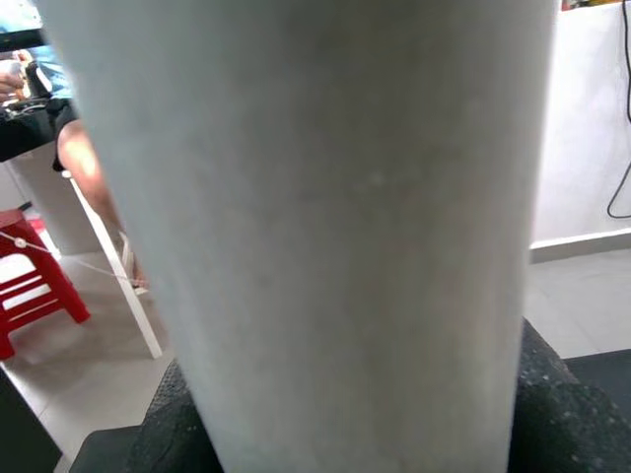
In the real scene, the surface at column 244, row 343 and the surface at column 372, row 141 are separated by 4 cm, point to point.
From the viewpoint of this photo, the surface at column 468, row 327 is 6 cm away.
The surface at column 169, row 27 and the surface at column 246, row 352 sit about 5 cm from each other.
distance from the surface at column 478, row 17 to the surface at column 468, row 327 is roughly 5 cm
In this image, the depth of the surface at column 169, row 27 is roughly 5 cm.
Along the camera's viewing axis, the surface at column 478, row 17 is 5 cm out.
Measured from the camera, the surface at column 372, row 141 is 6 cm away.
